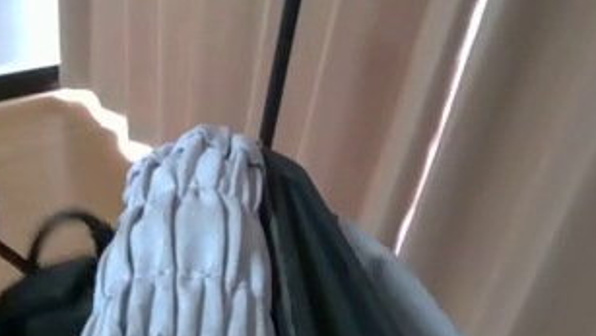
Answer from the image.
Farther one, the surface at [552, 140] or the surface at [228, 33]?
The surface at [228, 33].
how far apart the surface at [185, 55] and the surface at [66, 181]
~21.8 inches.
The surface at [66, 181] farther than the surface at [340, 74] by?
~21.7 inches.
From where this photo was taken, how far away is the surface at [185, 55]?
~49.2 inches.
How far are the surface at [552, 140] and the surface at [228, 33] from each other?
~22.6 inches.
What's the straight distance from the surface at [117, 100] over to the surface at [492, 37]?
~37.8 inches.
